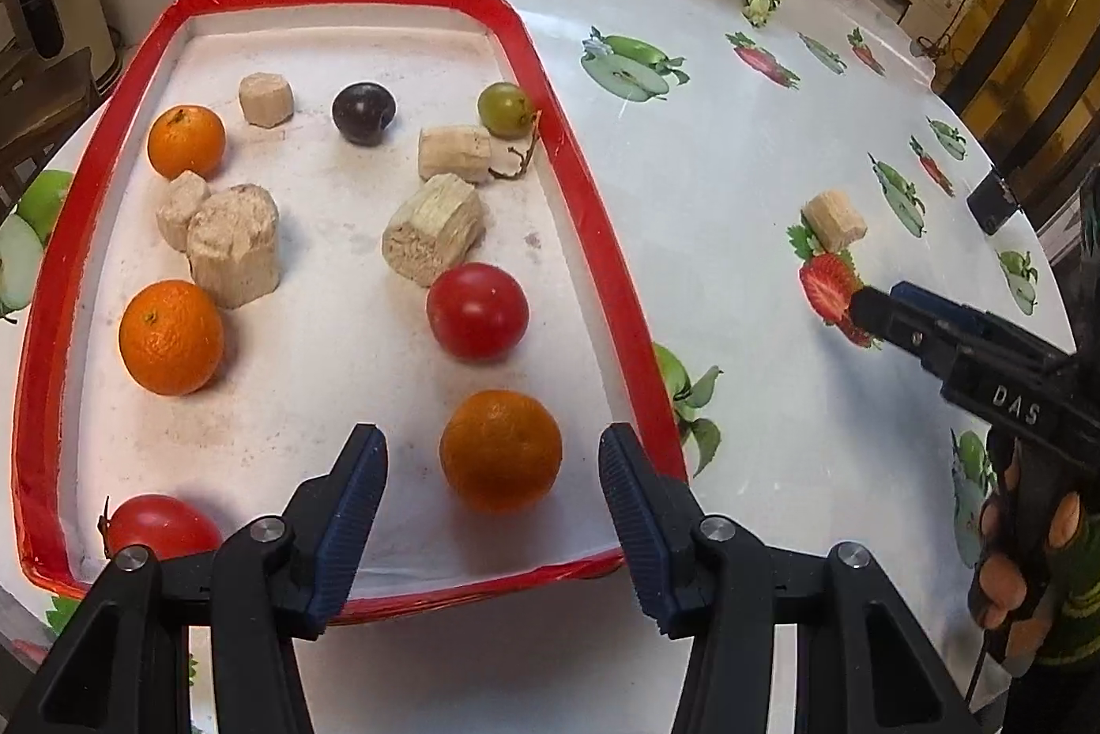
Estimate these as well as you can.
Against the dark plum, is the red-rimmed tray at x=578, y=202 positioned right or left in this shot?
Answer: right
For moving the tomato at x=478, y=311 to the dark plum, state the direction in the image: up or down.
Answer: up
Is the tomato at x=478, y=311 over 13 mm wide?
Answer: yep
From the green grape at x=506, y=109, in which camera directions and by how much does the dark plum at x=363, y=113 lie? Left/right, up/down, forward/back please.
Answer: left: 61 mm, then down: 8 mm, then back: 20 mm
Would carrying the green grape to the tomato at x=478, y=311 move it farther from the camera or closer to the camera?
Answer: closer
